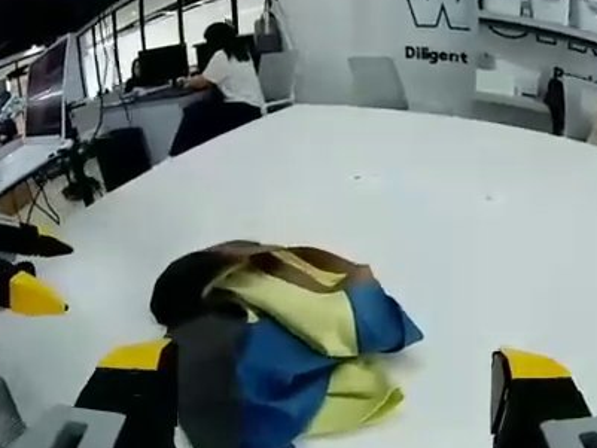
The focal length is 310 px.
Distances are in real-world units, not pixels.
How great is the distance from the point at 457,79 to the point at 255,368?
2598 mm

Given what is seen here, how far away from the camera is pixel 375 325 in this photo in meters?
0.232

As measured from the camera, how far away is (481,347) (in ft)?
0.749

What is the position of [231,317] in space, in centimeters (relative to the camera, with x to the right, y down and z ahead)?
(-5.2, 7.2, 23.1)

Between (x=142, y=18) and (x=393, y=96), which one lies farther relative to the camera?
(x=142, y=18)

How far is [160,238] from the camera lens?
1.408 feet

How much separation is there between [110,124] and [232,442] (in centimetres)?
295.7

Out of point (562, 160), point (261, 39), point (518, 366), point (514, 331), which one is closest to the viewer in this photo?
point (518, 366)

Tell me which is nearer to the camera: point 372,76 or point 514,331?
point 514,331

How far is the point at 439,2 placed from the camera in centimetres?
182.4

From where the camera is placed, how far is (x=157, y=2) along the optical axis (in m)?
3.377

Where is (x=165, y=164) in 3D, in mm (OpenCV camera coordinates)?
(-325, -140, 709)

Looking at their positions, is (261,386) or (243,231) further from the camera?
(243,231)

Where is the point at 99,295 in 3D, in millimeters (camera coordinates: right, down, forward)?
(-252, 91, 330)

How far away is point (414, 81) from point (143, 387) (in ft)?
8.818

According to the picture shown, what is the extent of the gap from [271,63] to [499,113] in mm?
1671

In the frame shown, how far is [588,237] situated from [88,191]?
1.123m

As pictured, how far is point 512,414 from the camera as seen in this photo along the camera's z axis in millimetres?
59

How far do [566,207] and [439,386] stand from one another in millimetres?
419

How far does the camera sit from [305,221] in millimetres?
436

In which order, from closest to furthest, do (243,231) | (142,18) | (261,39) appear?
(243,231) → (261,39) → (142,18)

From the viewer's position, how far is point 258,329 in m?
0.232

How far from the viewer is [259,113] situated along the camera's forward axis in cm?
195.8
